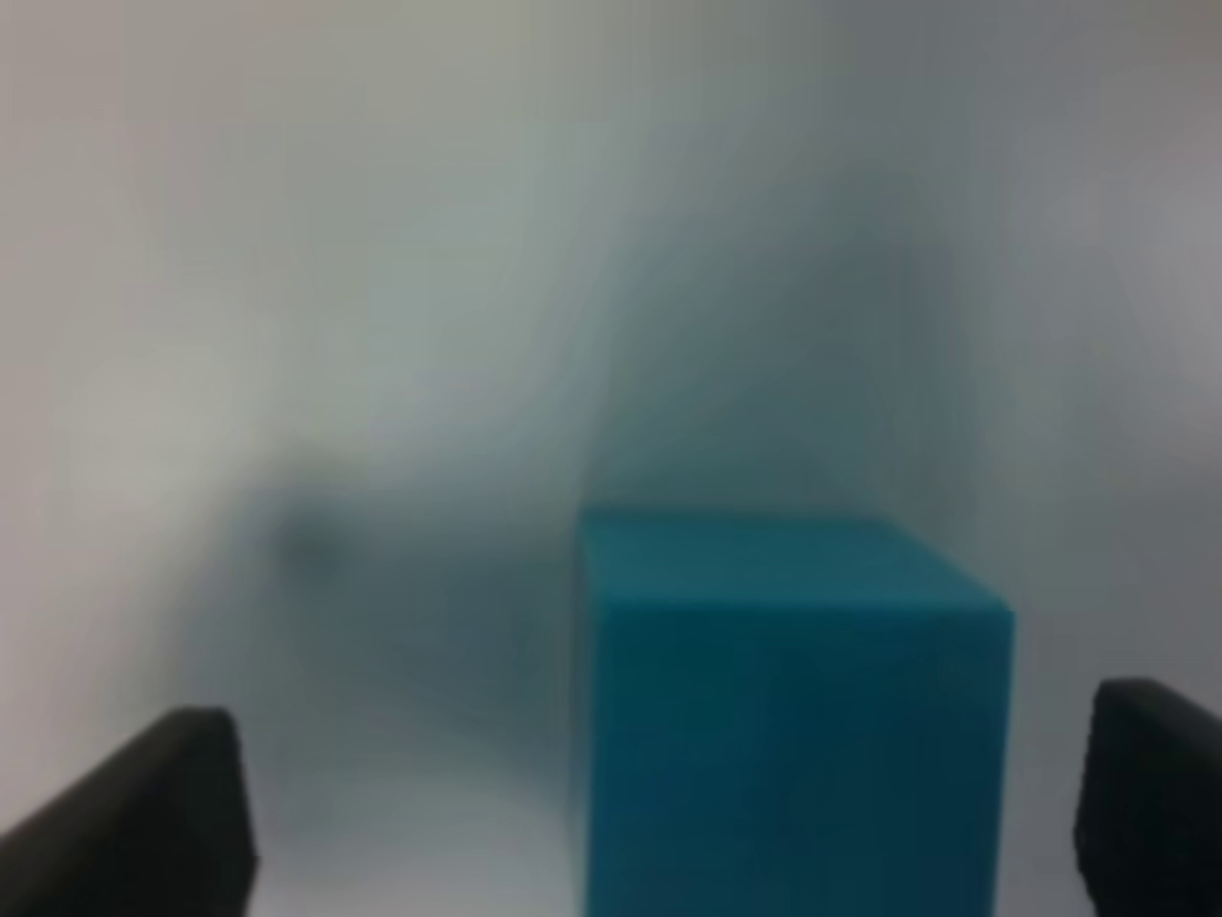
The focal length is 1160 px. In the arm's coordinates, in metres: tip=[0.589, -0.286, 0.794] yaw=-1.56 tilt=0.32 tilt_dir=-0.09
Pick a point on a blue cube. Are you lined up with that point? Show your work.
Blue cube: pixel (791, 705)
Going straight down, the gripper lands at: (639, 750)
Error right in the picture: about 0.014 m
Error up in the picture: about 0.007 m
Picture right, in the arm's axes = (cos(yaw), sin(yaw)) = (cos(-1.56), sin(-1.56)) = (0.011, -1.000)
Picture up, in the arm's axes = (-sin(yaw), cos(yaw)) = (1.000, 0.011)
Move = error right * picture right + error up * picture up = 0.014 * (0.011, -1.000) + 0.007 * (1.000, 0.011) = (0.007, -0.014) m
Goal = tip + move = (0.589, -0.286) + (0.007, -0.014) = (0.596, -0.300) m
Length of the move = sqrt(0.007^2 + (-0.014)^2) = 0.016 m
Lined up (within 0.02 m)? 0.016 < 0.02, so yes
